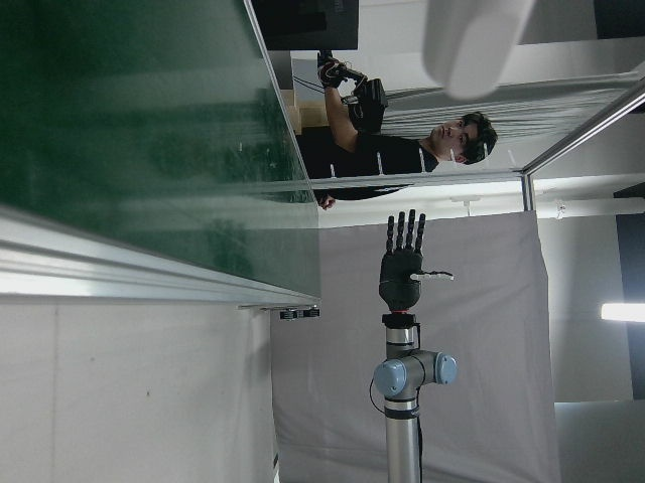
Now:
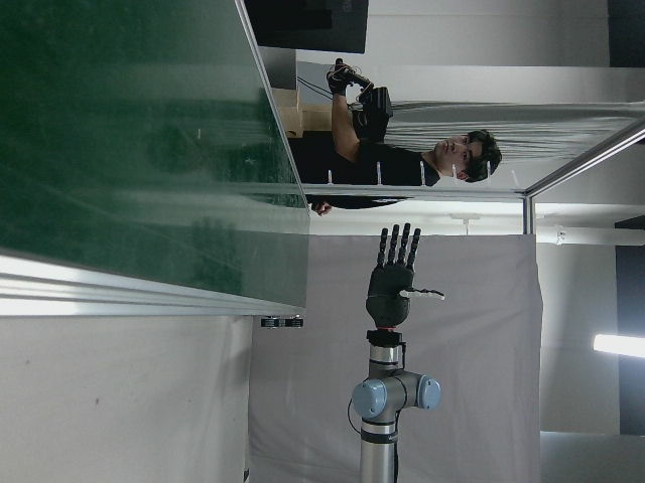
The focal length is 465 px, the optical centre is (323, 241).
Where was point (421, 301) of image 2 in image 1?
[431, 283]
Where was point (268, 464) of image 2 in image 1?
[296, 450]
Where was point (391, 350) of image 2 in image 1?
[406, 331]
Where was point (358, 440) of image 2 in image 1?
[381, 419]
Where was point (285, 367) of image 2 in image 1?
[305, 357]
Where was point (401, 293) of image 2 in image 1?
[412, 276]
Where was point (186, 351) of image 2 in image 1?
[216, 346]
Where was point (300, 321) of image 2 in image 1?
[317, 311]
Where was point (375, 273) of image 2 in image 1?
[385, 259]
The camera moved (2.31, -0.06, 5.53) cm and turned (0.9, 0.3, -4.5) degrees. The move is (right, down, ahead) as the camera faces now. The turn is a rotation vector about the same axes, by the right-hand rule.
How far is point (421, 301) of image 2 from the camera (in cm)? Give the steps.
In image 1: (431, 283)
Lens distortion: small
Without the rotation = (431, 283) rotated by (-0.9, -0.3, 4.5) degrees = (425, 299)
Parallax in x = 425 − 421 = 4 px, too small to triangulate
Depth ≈ 155.7 cm
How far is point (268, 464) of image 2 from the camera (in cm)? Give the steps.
In image 1: (296, 450)
Lens distortion: small
Without the rotation = (296, 450) rotated by (-0.9, -0.3, 4.5) degrees = (277, 456)
Parallax in x = 277 − 268 = 9 px, too small to triangulate
Depth ≈ 152.8 cm
